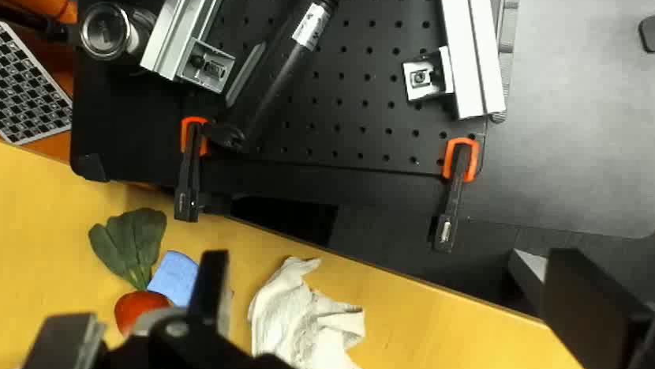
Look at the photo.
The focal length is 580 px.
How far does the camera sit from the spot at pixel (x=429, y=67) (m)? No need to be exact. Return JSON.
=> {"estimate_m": 0.58}
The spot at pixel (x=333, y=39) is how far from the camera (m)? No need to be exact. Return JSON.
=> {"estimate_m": 0.60}
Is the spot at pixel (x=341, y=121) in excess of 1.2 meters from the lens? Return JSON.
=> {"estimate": false}
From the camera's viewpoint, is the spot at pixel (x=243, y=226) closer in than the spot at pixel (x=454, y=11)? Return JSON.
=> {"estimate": false}
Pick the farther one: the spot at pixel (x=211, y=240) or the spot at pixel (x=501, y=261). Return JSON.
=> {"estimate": "spot at pixel (x=501, y=261)"}
